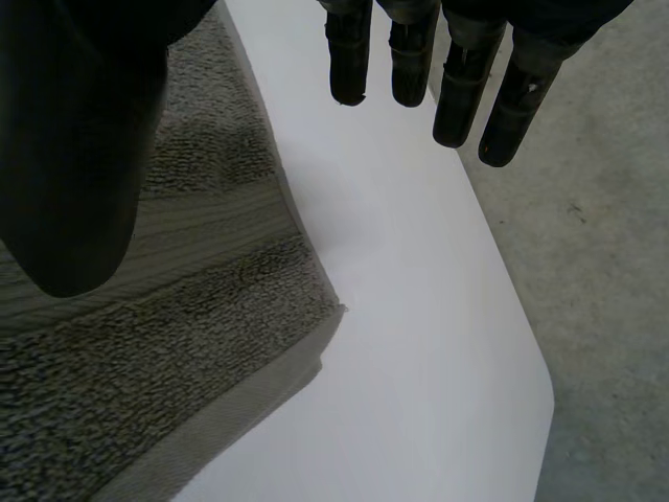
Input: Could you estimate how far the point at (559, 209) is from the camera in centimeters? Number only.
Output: 52.7
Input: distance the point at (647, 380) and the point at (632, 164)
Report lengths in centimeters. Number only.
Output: 27.4
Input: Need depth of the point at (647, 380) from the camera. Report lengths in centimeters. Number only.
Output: 51.9
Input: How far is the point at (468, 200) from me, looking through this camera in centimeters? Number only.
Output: 55.6
